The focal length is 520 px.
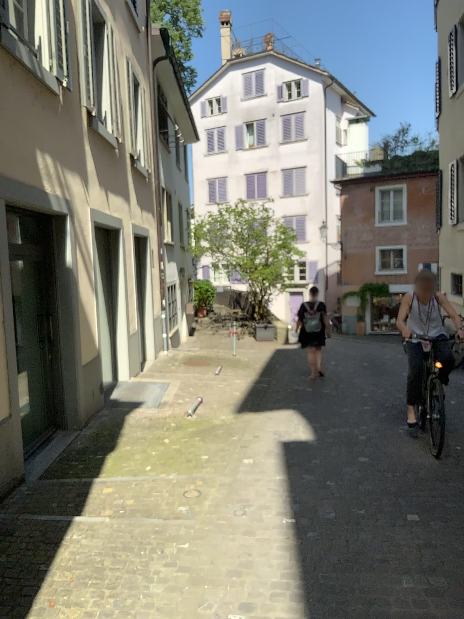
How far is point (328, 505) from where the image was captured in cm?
359

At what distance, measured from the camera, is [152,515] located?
3.55m

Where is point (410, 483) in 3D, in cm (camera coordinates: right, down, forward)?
(136, 134, 397)

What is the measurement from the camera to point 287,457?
4734mm

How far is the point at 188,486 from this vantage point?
13.5ft

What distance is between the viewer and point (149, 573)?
2.76 meters

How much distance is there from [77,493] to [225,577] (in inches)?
68.1

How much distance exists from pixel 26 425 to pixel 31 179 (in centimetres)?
225

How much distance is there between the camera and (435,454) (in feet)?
15.3

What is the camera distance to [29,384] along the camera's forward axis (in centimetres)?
480

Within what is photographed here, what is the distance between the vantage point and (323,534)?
314cm

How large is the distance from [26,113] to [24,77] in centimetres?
33

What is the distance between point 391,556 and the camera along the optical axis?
2.87 m

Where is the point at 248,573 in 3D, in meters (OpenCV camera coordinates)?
(0.08, 1.39, 2.74)

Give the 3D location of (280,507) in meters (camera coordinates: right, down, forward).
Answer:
(0.33, 1.38, 3.58)
